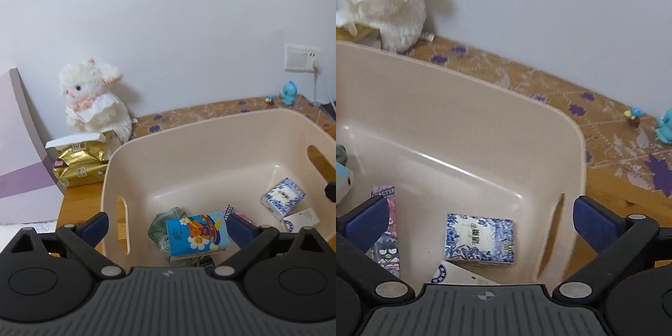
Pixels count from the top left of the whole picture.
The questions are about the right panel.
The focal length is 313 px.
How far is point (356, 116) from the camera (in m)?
0.36
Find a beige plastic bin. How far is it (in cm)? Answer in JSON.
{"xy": [412, 85], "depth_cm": 31.1}
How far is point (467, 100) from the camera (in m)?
0.30
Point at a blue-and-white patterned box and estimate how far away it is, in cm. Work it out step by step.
Position in the image: (479, 237)
Edge pixels: (444, 237), (514, 243)
Size in the image = √((514 - 444)² + (243 - 237)²) = 70 px
True size ≈ 6.4 cm
Distance = focal length × true size / size in the image = 313 × 6.4 / 70 = 28.6 cm
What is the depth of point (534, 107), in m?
0.28
